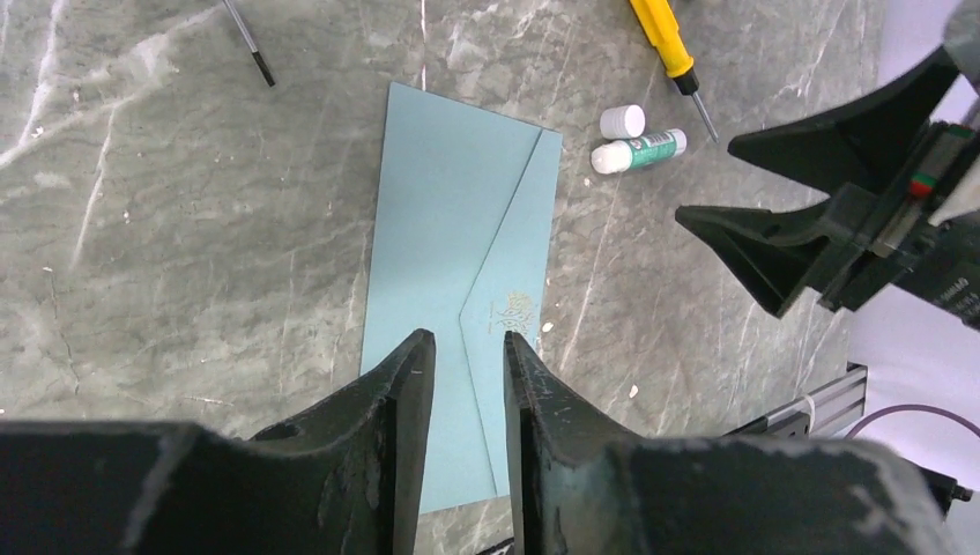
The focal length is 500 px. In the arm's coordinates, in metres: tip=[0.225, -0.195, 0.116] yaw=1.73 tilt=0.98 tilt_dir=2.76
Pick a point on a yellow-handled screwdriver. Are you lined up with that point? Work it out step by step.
Yellow-handled screwdriver: at (661, 23)
Spot straight below the gripper: (338, 300)
Gap right in the image ≈ 0.206 m
Gap up in the image ≈ 0.168 m
Image right, in the arm's axes = (cos(yaw), sin(yaw)) = (cos(1.73), sin(1.73)) = (-0.159, 0.987)
Image up, in the arm's axes = (-sin(yaw), cos(yaw)) = (-0.987, -0.159)
Move = gap right × image right + gap up × image up = 0.206 × (-0.159, 0.987) + 0.168 × (-0.987, -0.159) = (-0.199, 0.177) m
Goal = tip + move = (0.225, -0.195) + (-0.199, 0.177) = (0.026, -0.018) m
Length of the move = √((-0.199)² + 0.177²) = 0.266 m
Lined up (within 0.02 m)? 0.266 ≥ 0.02, so no
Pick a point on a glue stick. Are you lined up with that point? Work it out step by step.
Glue stick: at (617, 156)
Spot straight below the gripper: (338, 300)
Gap right in the image ≈ 0.169 m
Gap up in the image ≈ 0.080 m
Image right, in the arm's axes = (cos(yaw), sin(yaw)) = (cos(1.73), sin(1.73)) = (-0.159, 0.987)
Image up, in the arm's axes = (-sin(yaw), cos(yaw)) = (-0.987, -0.159)
Move = gap right × image right + gap up × image up = 0.169 × (-0.159, 0.987) + 0.080 × (-0.987, -0.159) = (-0.106, 0.154) m
Goal = tip + move = (0.225, -0.195) + (-0.106, 0.154) = (0.119, -0.041) m
Length of the move = √((-0.106)² + 0.154²) = 0.187 m
Lined up (within 0.02 m)? 0.187 ≥ 0.02, so no
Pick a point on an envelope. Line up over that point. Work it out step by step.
Envelope: at (467, 158)
Spot straight below the gripper: (338, 300)
Gap right in the image ≈ 0.069 m
Gap up in the image ≈ 0.071 m
Image right, in the arm's axes = (cos(yaw), sin(yaw)) = (cos(1.73), sin(1.73)) = (-0.159, 0.987)
Image up, in the arm's axes = (-sin(yaw), cos(yaw)) = (-0.987, -0.159)
Move = gap right × image right + gap up × image up = 0.069 × (-0.159, 0.987) + 0.071 × (-0.987, -0.159) = (-0.081, 0.057) m
Goal = tip + move = (0.225, -0.195) + (-0.081, 0.057) = (0.144, -0.138) m
Length of the move = √((-0.081)² + 0.057²) = 0.099 m
Lined up before moving (within 0.02 m)? 0.099 ≥ 0.02, so no
